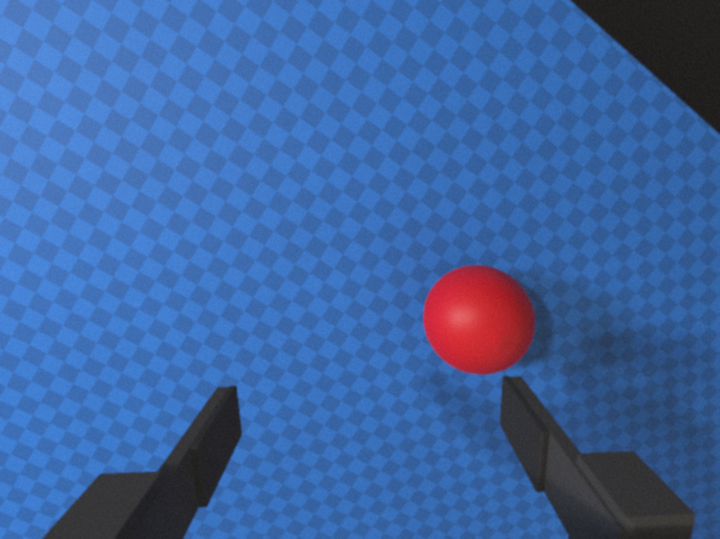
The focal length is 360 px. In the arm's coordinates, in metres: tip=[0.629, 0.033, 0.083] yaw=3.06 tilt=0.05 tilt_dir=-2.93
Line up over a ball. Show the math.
Ball: at (479, 319)
Spot straight below the gripper: (360, 297)
Offset right in the picture ≈ 0.062 m
Offset up in the picture ≈ 0.006 m (measured in the arm's xy plane; from this camera angle, the point appears below the landing spot)
Picture right, in the arm's axes = (cos(yaw), sin(yaw)) = (cos(3.06), sin(3.06)) = (-0.997, 0.082)
Picture up, in the arm's axes = (-sin(yaw), cos(yaw)) = (-0.082, -0.997)
Move = offset right * picture right + offset up * picture up = 0.062 * (-0.997, 0.082) + 0.006 * (-0.082, -0.997) = (-0.062, -0.001) m
Target = tip + move = (0.629, 0.033) + (-0.062, -0.001) = (0.567, 0.032) m
Distance to move = sqrt((-0.062)^2 + (-0.001)^2) = 0.062 m
Lined up already (within 0.02 m)? 0.062 >= 0.02, so no
